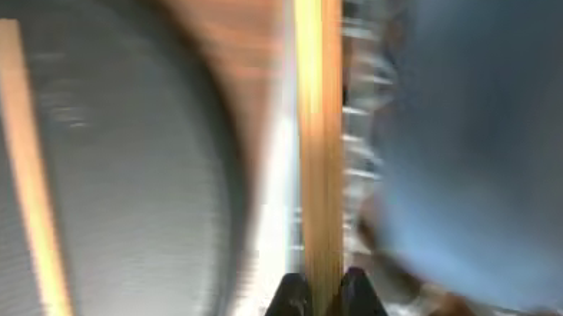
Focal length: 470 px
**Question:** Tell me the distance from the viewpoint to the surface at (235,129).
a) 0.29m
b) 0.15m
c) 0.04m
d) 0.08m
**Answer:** a

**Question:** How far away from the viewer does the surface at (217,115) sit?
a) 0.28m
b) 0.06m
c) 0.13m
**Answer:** a

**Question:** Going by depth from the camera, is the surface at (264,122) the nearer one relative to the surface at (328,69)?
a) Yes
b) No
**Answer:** b

